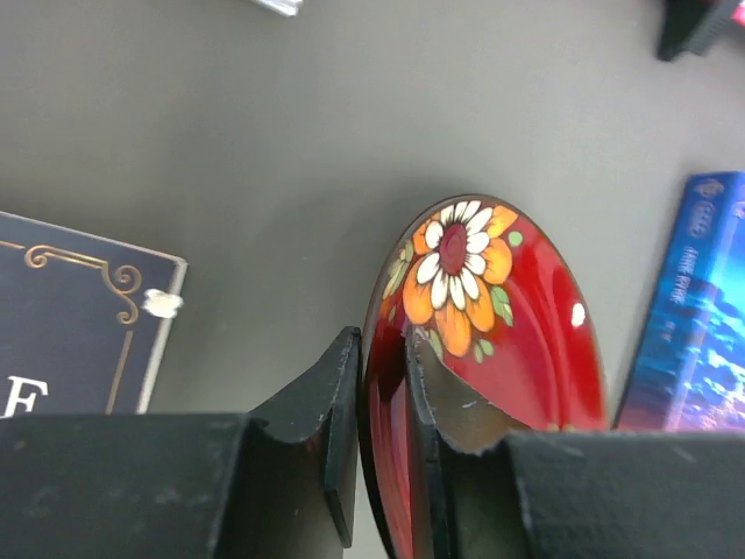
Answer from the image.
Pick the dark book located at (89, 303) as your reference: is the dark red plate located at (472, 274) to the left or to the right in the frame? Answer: right
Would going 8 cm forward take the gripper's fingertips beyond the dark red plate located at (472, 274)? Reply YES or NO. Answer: YES
